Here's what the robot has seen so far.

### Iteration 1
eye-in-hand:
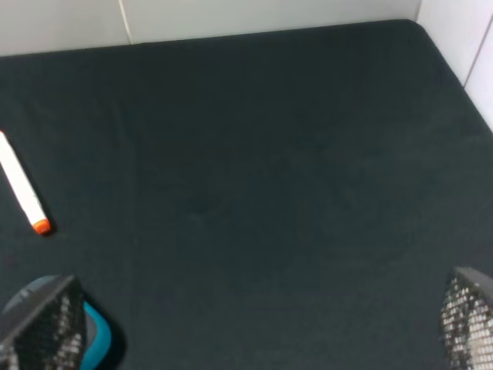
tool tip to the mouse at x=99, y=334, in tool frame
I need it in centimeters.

left 10.8 centimeters, then down 16.4 centimeters, then forward 18.7 centimeters

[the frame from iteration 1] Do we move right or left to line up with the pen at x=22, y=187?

left


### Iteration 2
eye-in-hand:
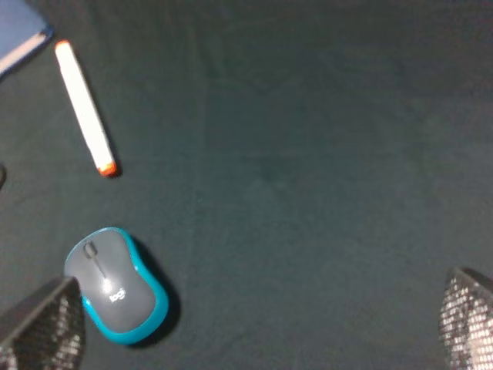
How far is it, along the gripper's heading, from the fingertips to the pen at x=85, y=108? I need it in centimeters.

around 33.5 centimeters

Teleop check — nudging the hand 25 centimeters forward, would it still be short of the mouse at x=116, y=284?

no

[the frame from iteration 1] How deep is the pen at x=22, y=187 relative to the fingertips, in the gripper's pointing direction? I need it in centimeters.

around 34.0 centimeters

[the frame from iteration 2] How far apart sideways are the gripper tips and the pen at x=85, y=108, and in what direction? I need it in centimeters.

left 14.2 centimeters

